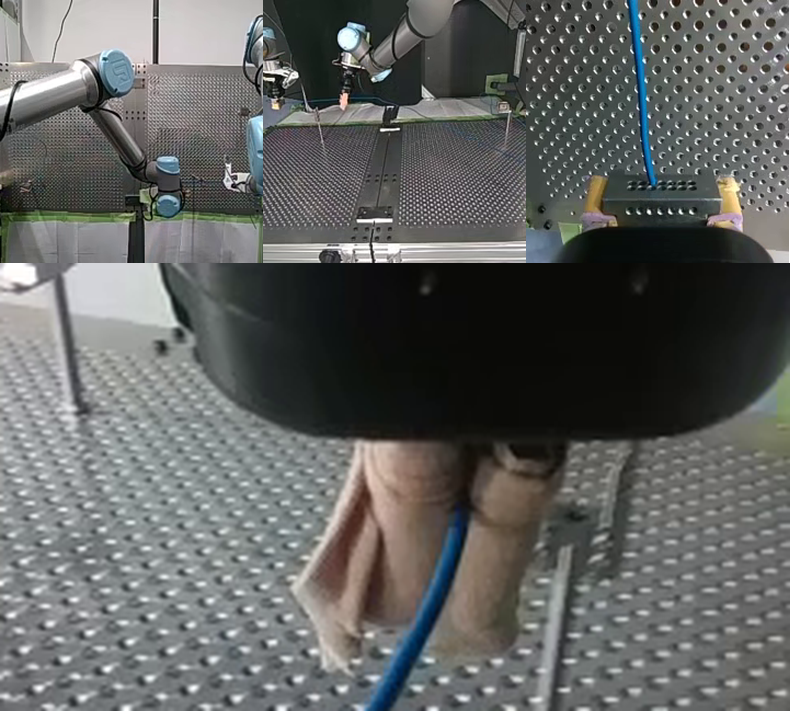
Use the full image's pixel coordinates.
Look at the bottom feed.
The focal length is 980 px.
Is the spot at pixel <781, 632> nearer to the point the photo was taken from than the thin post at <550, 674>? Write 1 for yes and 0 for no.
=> 0
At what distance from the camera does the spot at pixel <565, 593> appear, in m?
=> Somewhere near 0.316 meters.
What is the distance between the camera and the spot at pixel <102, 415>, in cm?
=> Roughly 64.0 centimeters from the viewpoint.
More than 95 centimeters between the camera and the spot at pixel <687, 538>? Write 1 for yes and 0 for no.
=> 0
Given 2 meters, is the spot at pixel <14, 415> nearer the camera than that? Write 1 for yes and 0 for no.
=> 1
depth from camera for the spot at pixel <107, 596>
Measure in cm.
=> 47.1 centimeters from the camera.
